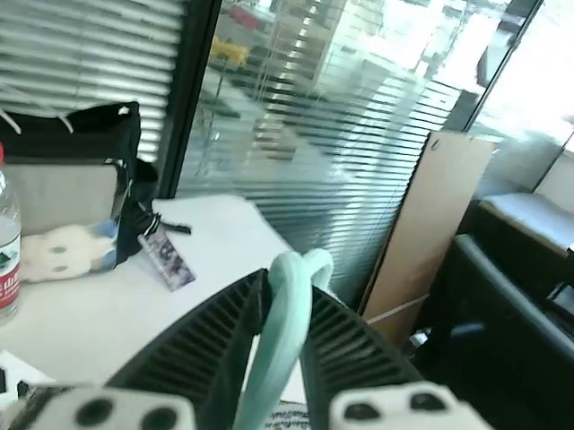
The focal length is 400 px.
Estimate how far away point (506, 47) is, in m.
1.127
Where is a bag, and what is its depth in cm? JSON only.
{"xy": [84, 187], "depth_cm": 50.4}
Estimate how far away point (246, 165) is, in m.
0.895
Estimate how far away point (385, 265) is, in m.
1.260
